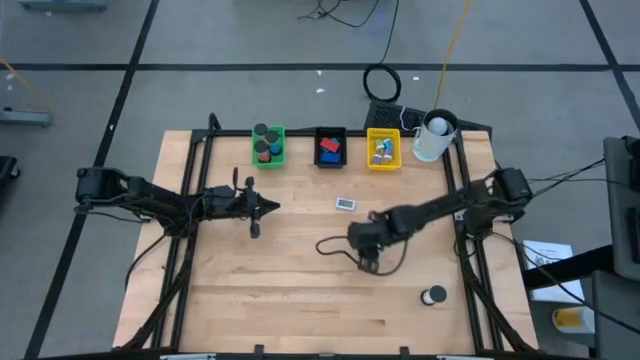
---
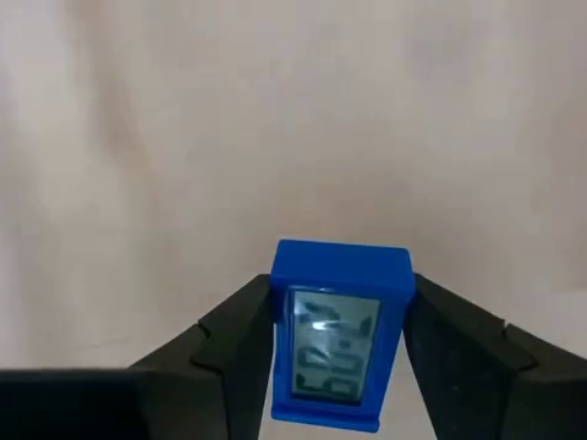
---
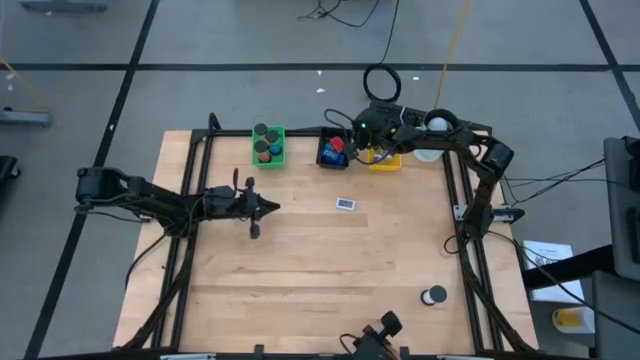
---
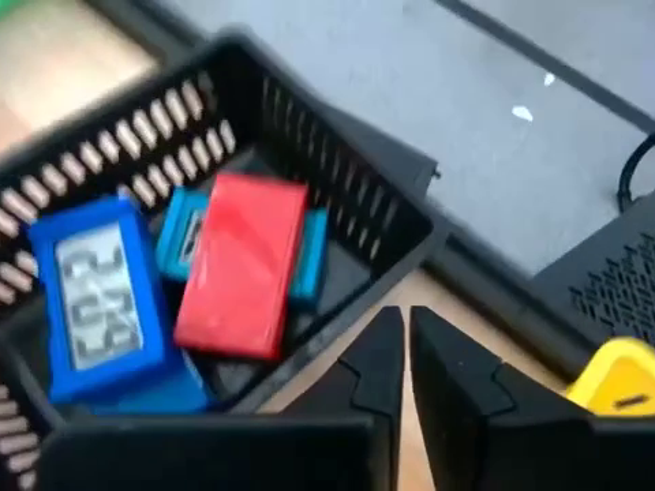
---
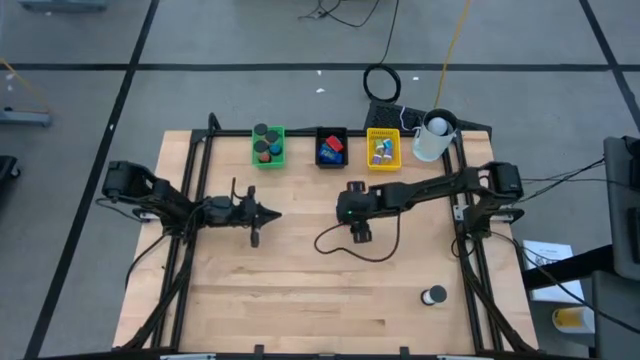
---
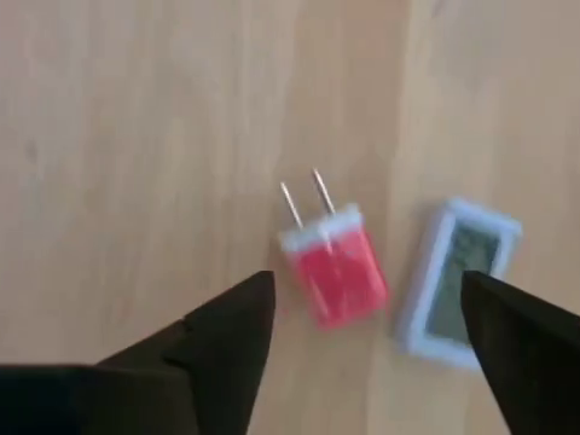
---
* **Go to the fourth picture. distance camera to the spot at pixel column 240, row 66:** 174 mm.
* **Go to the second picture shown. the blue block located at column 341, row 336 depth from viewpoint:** 100 mm.
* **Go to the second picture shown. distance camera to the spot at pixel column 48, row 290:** 164 mm.
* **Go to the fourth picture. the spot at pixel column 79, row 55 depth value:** 234 mm.
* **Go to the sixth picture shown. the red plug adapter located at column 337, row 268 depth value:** 126 mm.
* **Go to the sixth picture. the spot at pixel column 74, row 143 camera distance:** 145 mm.
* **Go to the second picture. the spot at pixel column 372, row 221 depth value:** 144 mm.
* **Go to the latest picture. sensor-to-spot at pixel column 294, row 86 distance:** 156 mm.
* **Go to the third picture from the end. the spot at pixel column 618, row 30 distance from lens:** 1369 mm.
